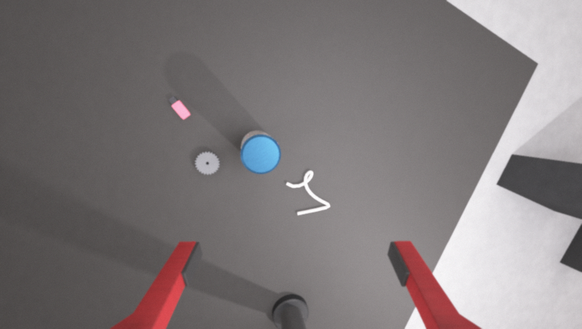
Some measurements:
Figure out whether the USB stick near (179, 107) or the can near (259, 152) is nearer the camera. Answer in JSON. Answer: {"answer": "can"}
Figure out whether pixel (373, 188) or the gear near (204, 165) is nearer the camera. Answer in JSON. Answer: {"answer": "gear near (204, 165)"}
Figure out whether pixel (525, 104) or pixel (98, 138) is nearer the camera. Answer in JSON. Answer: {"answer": "pixel (98, 138)"}
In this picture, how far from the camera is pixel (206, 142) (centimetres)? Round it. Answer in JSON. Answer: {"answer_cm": 47}
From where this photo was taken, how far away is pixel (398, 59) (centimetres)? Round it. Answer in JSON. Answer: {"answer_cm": 52}
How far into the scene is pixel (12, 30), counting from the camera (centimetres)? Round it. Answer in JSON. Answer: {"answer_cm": 38}
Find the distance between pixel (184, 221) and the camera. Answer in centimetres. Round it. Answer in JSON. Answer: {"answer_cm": 50}
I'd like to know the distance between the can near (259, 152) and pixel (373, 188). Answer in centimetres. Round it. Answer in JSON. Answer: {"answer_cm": 33}
